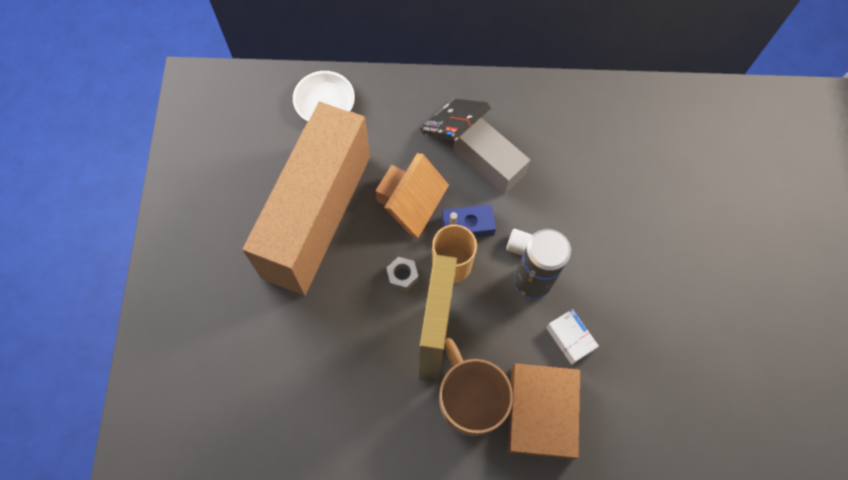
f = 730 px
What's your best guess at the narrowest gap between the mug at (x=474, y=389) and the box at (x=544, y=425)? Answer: ~0.6cm
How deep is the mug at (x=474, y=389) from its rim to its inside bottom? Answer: ~7.2cm
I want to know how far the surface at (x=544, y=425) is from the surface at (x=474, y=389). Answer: ~10.1cm
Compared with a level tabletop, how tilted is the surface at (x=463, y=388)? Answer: ~0°
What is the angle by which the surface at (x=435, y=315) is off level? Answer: ~0°
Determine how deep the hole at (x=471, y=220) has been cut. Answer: ~0.8cm
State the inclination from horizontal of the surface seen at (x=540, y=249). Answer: ~0°
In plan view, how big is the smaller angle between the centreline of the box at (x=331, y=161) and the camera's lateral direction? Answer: ~69°
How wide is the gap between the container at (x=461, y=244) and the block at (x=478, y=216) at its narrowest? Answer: ~0.8cm
